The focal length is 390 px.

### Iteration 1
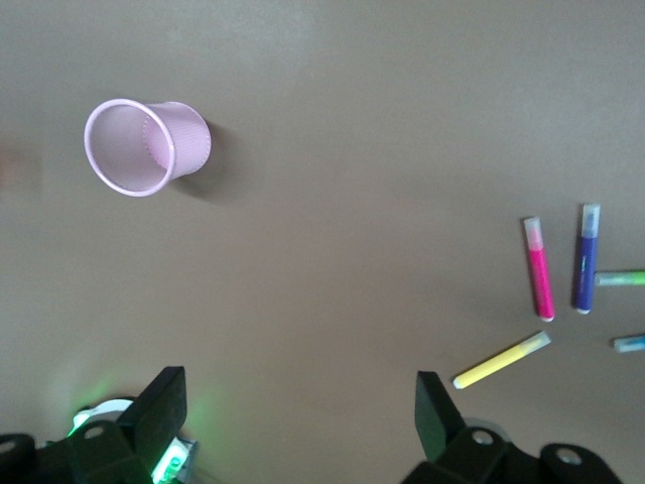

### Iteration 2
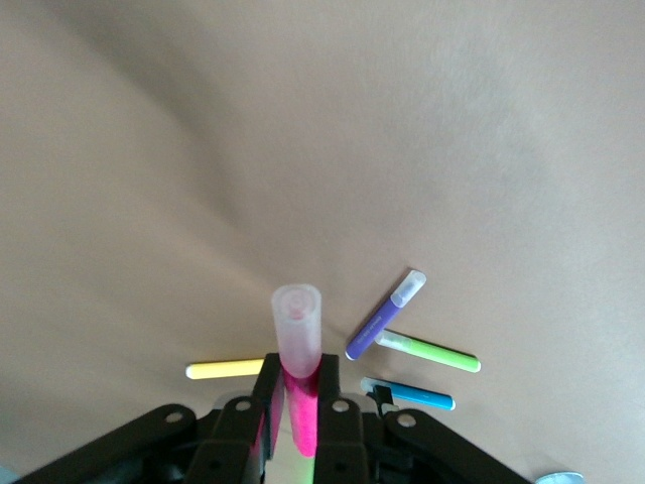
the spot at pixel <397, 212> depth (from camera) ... 29.3 centimeters.
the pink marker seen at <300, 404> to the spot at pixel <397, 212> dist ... 17.9 centimeters.
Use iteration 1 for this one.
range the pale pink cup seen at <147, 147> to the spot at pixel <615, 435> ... 70.4 centimeters.
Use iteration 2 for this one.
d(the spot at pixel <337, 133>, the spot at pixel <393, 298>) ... 16.3 centimeters.
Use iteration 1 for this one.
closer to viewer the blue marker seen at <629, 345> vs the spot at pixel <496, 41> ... The spot at pixel <496, 41>.
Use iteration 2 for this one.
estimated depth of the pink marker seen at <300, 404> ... 15.0 centimeters.
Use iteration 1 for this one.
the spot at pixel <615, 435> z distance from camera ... 51.9 centimeters.
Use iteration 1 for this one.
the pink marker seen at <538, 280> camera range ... 44.8 centimeters.
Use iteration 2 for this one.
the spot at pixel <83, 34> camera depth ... 20.9 centimeters.
